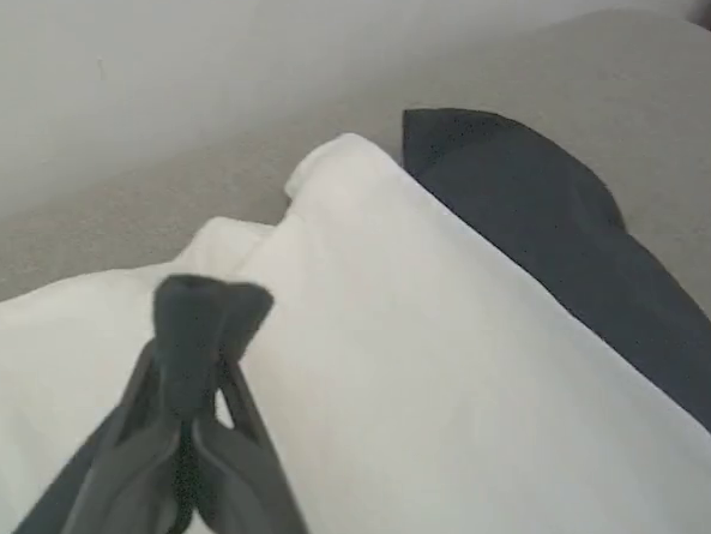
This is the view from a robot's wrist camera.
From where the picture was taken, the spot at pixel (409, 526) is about 24.3 cm away.
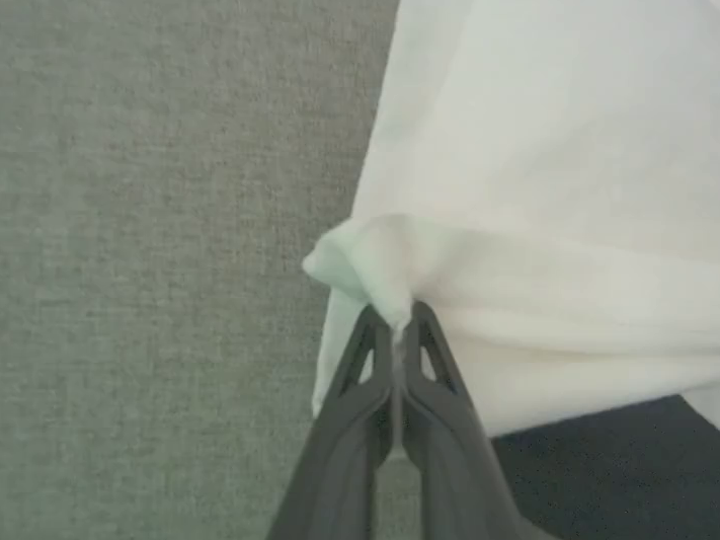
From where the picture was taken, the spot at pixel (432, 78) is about 14.6 cm away.
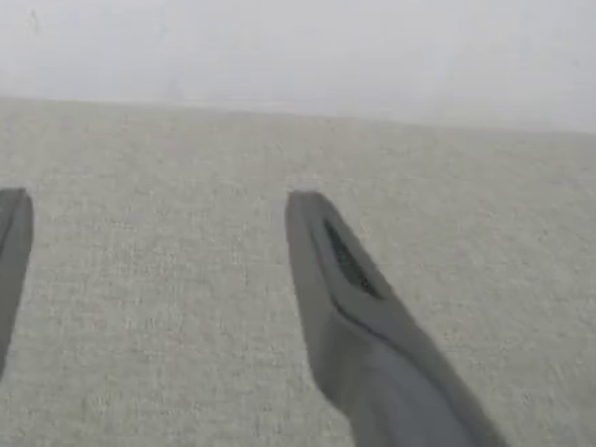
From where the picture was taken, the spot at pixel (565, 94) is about 59.5 cm away.
